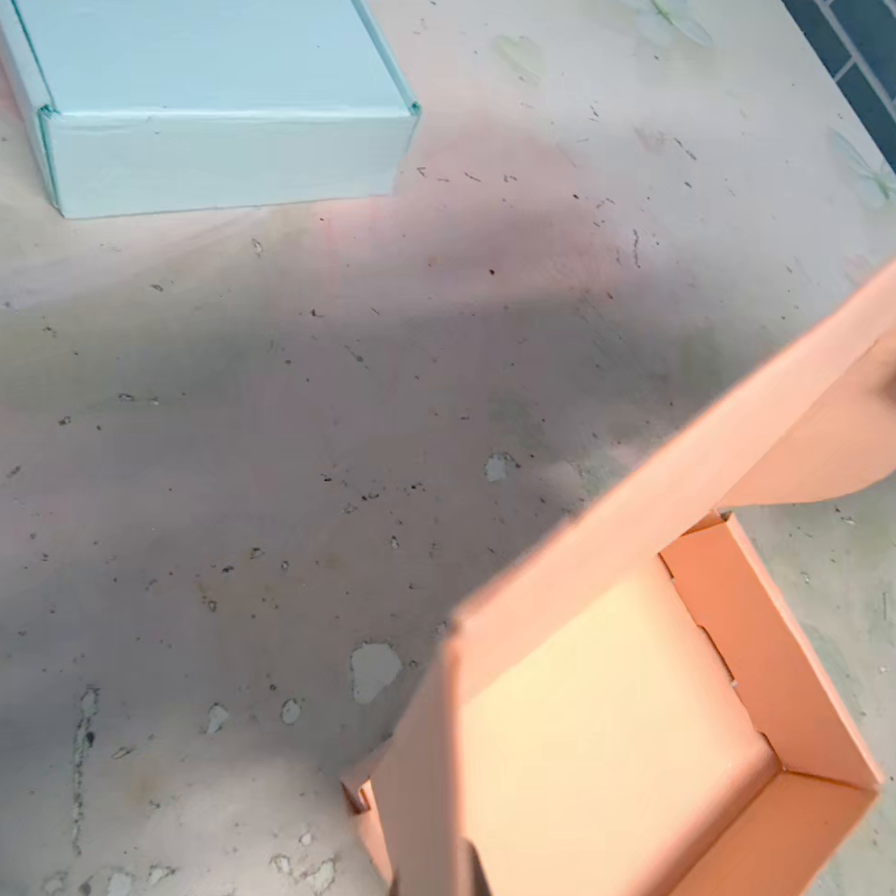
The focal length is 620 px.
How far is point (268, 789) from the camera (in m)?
0.200
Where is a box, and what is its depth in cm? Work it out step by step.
Position in the image: (207, 75)
Edge pixels: (2, 60), (380, 32)
Span in the image = √((380 - 2)² + (60 - 32)²) = 379 px
True span ≈ 15.6 cm
Distance from the camera = focal length · true span / span in the image = 620 · 15.6 / 379 = 25.5 cm
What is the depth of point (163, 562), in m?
0.213
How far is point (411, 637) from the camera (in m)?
0.236
